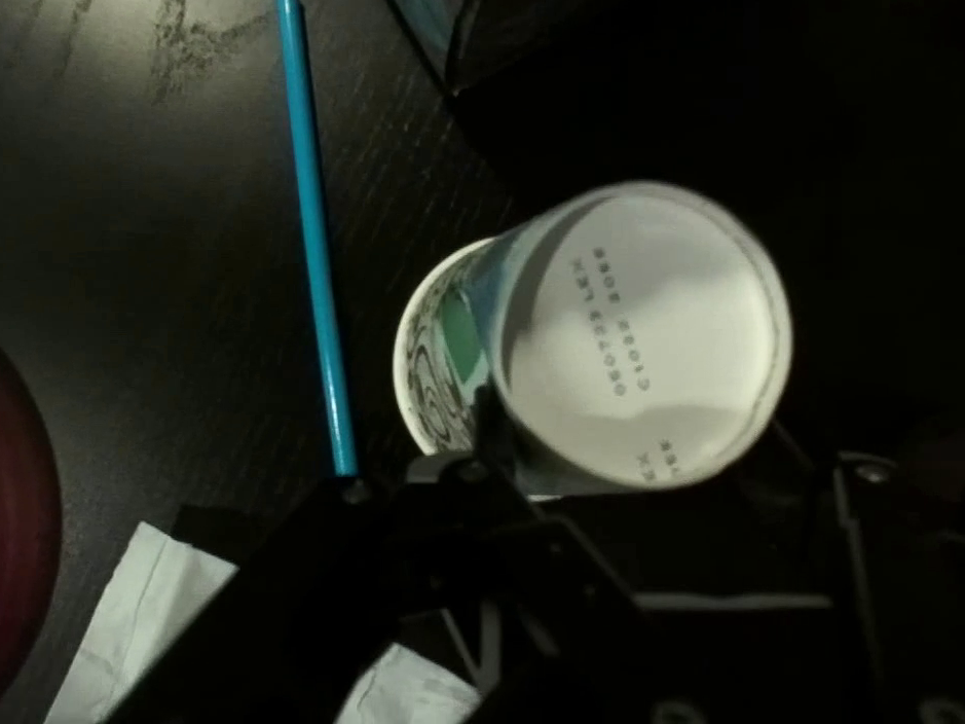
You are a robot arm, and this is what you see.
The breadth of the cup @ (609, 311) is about 2.4 in.
